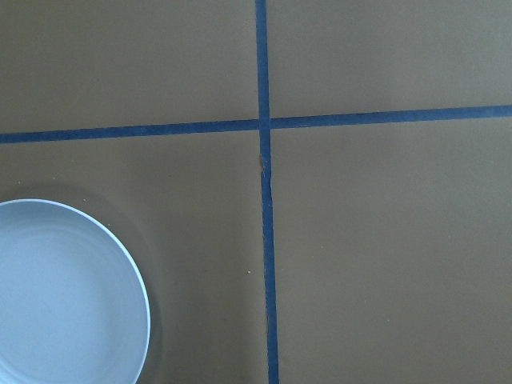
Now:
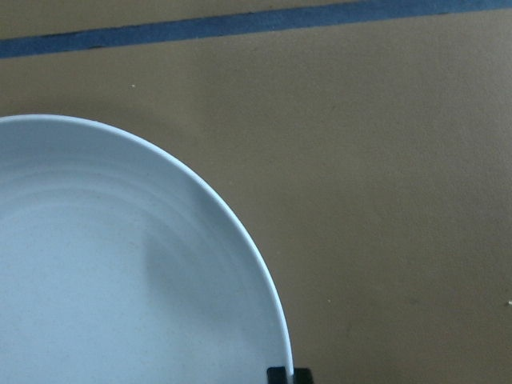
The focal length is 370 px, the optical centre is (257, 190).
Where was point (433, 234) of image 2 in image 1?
[214, 238]
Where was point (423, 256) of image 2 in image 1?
[209, 248]
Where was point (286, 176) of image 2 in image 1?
[145, 208]
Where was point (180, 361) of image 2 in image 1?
[95, 298]
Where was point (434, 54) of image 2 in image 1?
[215, 151]
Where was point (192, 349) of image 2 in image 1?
[100, 292]
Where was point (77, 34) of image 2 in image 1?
[42, 134]
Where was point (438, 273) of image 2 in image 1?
[216, 256]
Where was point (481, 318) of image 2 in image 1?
[236, 277]
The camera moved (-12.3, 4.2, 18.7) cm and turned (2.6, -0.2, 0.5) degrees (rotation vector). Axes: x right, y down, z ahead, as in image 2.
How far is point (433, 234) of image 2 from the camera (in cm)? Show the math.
Match in image 1: (214, 238)
Lens distortion: small
Without the rotation = (214, 238) rotated by (-2.6, 0.2, -0.5) degrees = (216, 256)
Parallax in x = 216 - 433 = -217 px
Pixels from centre = 216 - 257 = -41 px
Depth = (focal length × move right - pixels from centre × move ahead) / parallax = (370 × (-12.3) - (-41) × 18.7) / (-217) = (-4551 - (-766.7)) / (-217) = -3784.3 / (-217) = 17.4 cm
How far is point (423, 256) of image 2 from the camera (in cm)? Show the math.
Match in image 1: (209, 248)
Lens distortion: small
Without the rotation = (209, 248) rotated by (-2.6, 0.2, -0.5) degrees = (211, 266)
Parallax in x = 211 - 423 = -212 px
Pixels from centre = 211 - 257 = -46 px
Depth = (focal length × move right - pixels from centre × move ahead) / parallax = (370 × (-12.3) - (-46) × 18.7) / (-212) = (-4551 - (-860.2)) / (-212) = -3690.8 / (-212) = 17.4 cm
